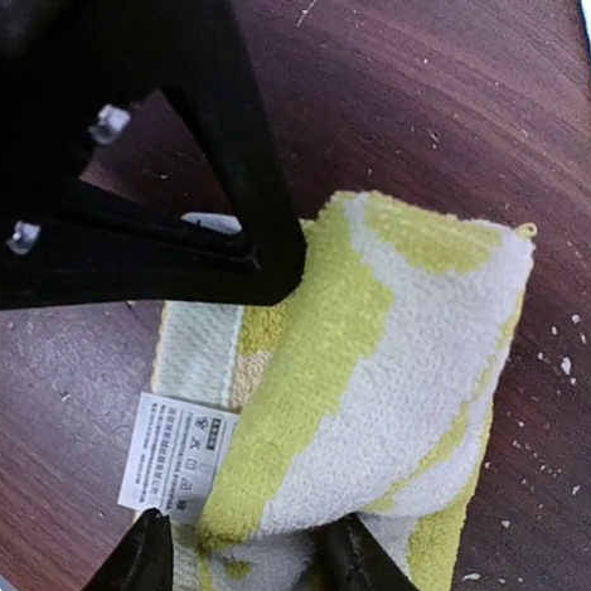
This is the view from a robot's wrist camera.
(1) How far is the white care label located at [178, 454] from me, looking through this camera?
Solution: 11.3 centimetres
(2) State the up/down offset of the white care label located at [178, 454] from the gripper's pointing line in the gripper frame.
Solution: up by 0.2 centimetres
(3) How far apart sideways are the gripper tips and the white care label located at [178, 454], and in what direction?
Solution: left by 1.9 centimetres
